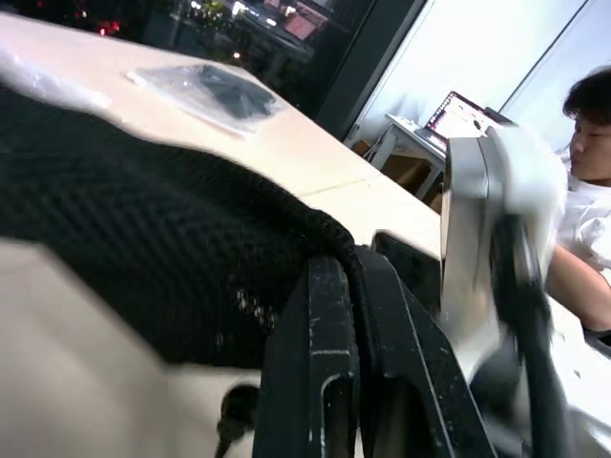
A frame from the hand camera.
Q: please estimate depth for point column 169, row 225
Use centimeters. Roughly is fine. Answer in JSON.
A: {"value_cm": 9}
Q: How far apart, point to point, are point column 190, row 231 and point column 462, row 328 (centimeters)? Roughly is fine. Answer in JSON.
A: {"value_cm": 8}
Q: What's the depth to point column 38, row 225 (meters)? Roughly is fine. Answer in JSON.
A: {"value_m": 0.09}
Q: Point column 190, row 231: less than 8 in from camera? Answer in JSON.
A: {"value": true}
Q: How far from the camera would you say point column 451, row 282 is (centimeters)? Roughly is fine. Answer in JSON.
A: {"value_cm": 11}
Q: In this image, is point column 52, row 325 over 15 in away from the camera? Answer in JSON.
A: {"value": false}
